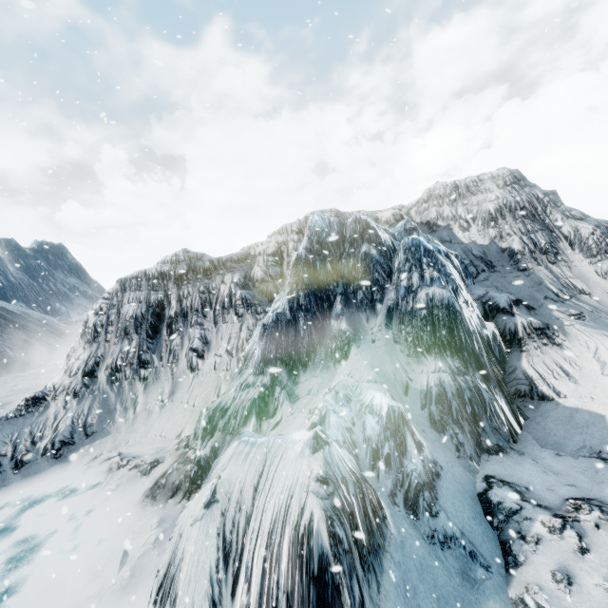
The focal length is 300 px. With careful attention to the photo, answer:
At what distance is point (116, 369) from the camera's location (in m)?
9.79

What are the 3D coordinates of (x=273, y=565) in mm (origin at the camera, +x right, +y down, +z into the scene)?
(-321, 2717, 3156)

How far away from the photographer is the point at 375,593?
2986 millimetres

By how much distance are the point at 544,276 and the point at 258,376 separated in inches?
323

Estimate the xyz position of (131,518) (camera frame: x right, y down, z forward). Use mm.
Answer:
(-3040, 3777, 5359)

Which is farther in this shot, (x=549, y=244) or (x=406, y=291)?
(x=549, y=244)

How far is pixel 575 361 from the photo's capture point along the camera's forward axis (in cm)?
604

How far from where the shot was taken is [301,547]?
3029 millimetres

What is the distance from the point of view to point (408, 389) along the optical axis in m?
5.76

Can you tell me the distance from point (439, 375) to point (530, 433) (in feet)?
5.42

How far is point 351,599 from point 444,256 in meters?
7.72

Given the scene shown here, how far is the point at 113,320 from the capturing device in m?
10.8

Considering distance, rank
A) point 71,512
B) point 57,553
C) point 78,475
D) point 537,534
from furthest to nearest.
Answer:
point 78,475 → point 71,512 → point 57,553 → point 537,534

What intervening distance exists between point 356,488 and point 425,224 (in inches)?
407

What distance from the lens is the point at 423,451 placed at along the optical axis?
179 inches

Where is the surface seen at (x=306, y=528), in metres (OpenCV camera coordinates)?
(0.02, 2.27, 3.07)

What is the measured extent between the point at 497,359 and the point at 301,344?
4321 millimetres

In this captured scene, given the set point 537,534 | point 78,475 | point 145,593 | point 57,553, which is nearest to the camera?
point 537,534

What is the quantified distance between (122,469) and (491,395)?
7.81 metres

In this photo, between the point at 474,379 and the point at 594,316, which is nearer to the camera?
the point at 474,379

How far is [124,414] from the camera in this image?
29.0 ft

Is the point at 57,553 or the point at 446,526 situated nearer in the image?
the point at 446,526

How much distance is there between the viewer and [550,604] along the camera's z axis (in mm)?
2861
